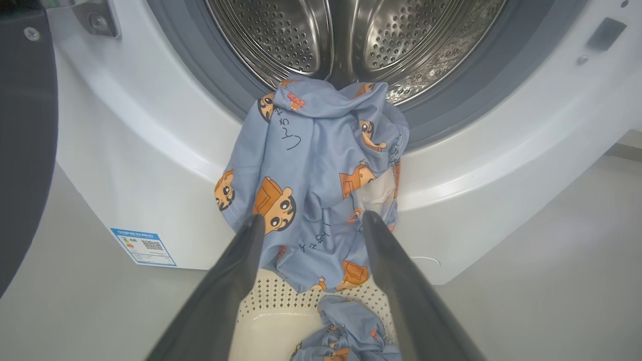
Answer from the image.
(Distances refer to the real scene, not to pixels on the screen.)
distance between pixel (477, 253) and pixel (228, 186):
392 mm
camera depth of pixel (383, 154):
230 mm
3D distance between pixel (286, 145) and pixel (326, 154):
38 mm
